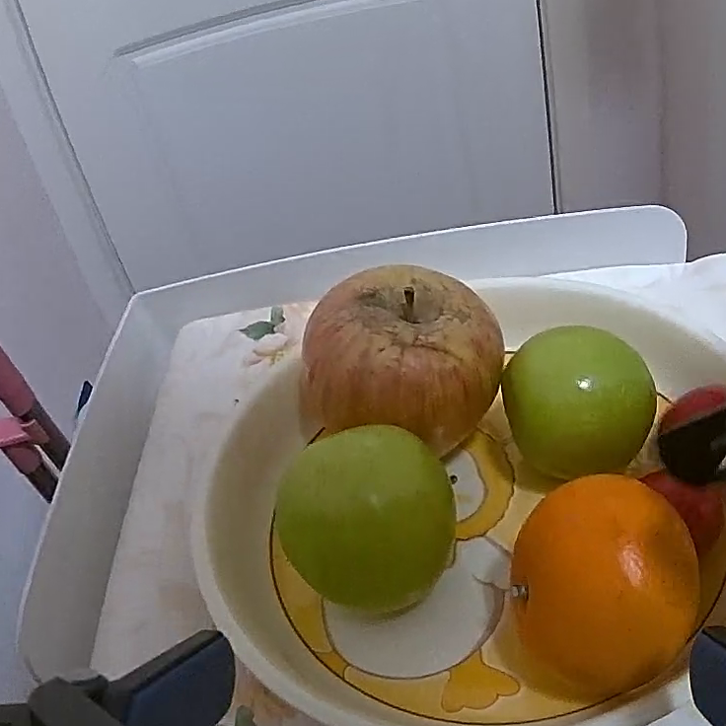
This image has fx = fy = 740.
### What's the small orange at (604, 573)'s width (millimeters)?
48 mm.

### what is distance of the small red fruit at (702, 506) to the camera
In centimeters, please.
21.5 cm.

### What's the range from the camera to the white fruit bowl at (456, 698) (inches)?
8.2 in.

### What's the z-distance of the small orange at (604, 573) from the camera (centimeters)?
17.4 cm.

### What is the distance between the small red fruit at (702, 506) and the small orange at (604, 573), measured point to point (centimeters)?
5.8 cm.

